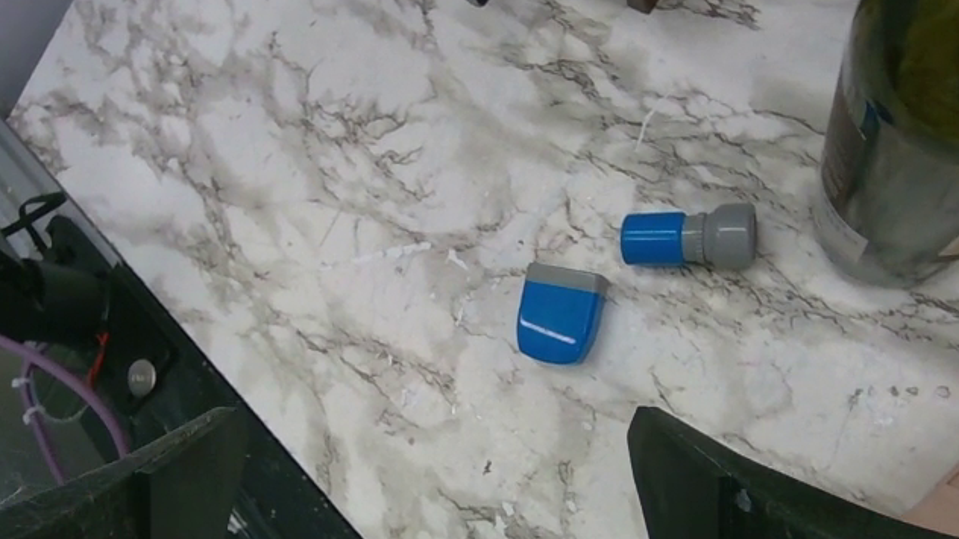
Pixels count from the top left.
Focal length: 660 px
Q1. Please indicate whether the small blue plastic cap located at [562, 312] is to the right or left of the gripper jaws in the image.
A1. Right

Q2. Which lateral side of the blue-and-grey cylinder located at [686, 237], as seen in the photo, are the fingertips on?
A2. Left

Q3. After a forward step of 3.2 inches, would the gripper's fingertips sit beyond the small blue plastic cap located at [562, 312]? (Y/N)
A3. N

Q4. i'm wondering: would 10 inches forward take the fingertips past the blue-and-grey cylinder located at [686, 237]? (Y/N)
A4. Y

